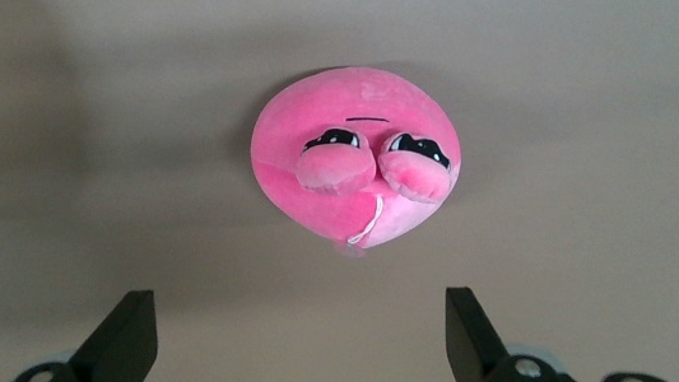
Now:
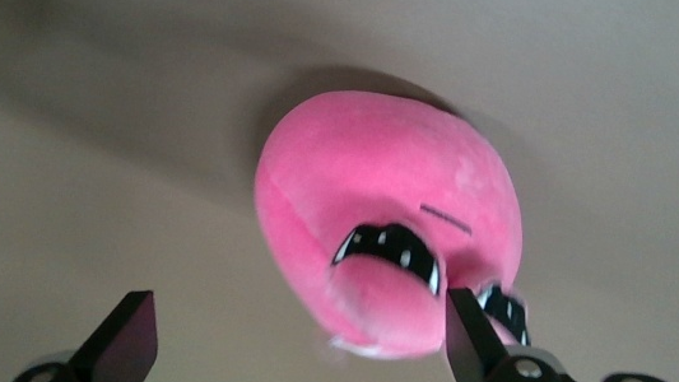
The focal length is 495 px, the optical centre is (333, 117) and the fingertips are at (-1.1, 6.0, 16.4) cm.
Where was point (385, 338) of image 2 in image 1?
[335, 181]
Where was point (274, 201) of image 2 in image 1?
[265, 173]
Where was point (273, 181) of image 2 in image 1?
[259, 161]
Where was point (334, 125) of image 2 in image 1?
[278, 107]
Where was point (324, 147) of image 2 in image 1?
[276, 121]
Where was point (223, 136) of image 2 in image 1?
[228, 168]
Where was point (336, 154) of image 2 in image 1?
[283, 120]
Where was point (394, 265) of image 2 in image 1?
[326, 144]
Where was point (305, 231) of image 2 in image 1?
[287, 175]
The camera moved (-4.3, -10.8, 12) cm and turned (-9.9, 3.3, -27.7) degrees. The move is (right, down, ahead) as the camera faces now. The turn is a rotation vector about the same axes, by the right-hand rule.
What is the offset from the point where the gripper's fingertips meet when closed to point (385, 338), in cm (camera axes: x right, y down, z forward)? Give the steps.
Match in image 1: (335, 181)
Lens distortion: small
Without the rotation = (335, 181) rotated by (9.9, -3.3, 27.7) degrees = (298, 85)
Disparity in y = 85 - 338 = -253 px
Pixels from centre = 85 - 117 = -32 px
Depth = (focal length * move down - pixels from centre * move ahead) / disparity = (495 * (-10.8) - (-32) * 12) / (-253) = (-5346 - (-384)) / (-253) = -4962 / (-253) = 19.6 cm
Right of the camera = (x - centre x) * depth / focal length = (385 - 333) * 19.6 / 495 = 2.1 cm
Down from the camera = (y - centre y) * depth / focal length = (338 - 117) * 19.6 / 495 = 8.8 cm
From the fingertips = (right, down, depth) - fingertips = (2.1, 8.8, 19.6) - (-1.1, 6.0, 16.4) = (3.2, 2.8, 3.2) cm
Would closing now pinch that exact spot? no
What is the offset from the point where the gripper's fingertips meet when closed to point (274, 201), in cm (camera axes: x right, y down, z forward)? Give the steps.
Match in image 1: (265, 173)
Lens distortion: small
Without the rotation = (265, 173) rotated by (9.9, -3.3, 27.7) degrees = (239, 45)
Disparity in y = 45 - 201 = -156 px
Pixels from centre = 45 - 117 = -72 px
Depth = (focal length * move down - pixels from centre * move ahead) / disparity = (495 * (-10.8) - (-72) * 12) / (-156) = (-5346 - (-864)) / (-156) = -4482 / (-156) = 28.7 cm
Right of the camera = (x - centre x) * depth / focal length = (274 - 333) * 28.7 / 495 = -3.4 cm
Down from the camera = (y - centre y) * depth / focal length = (201 - 117) * 28.7 / 495 = 4.9 cm
From the fingertips = (right, down, depth) - fingertips = (-3.4, 4.9, 28.7) - (-1.1, 6.0, 16.4) = (-2.3, -1.1, 12.3) cm
Would closing now pinch that exact spot? no
